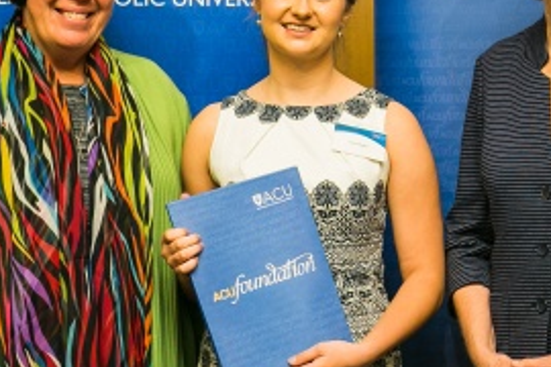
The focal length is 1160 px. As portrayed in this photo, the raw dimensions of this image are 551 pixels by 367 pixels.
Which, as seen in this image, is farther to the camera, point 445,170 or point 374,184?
point 445,170

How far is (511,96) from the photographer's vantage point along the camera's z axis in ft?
7.21

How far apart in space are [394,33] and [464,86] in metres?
0.21

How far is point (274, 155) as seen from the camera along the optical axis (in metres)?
2.28

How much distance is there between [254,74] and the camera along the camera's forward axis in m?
2.76

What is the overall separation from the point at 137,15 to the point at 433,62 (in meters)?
0.71

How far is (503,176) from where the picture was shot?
84.3 inches

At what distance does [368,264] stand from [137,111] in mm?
556

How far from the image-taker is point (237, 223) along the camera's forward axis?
216cm

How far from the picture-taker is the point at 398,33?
110 inches

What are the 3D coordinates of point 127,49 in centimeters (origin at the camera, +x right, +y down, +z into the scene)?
(-35, -32, 277)

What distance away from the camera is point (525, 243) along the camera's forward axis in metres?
2.12

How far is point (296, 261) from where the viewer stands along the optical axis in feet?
7.12

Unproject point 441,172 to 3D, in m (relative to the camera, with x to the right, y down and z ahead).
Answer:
(0.40, -0.03, 2.80)

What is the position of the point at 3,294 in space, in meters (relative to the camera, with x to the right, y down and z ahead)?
(-0.50, 0.20, 2.18)

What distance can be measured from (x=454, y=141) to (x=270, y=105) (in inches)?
24.3

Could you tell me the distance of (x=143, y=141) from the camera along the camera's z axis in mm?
2338

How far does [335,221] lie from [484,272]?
31 centimetres

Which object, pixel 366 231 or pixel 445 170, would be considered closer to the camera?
pixel 366 231

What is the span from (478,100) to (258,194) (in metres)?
0.49

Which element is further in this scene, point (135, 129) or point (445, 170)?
point (445, 170)
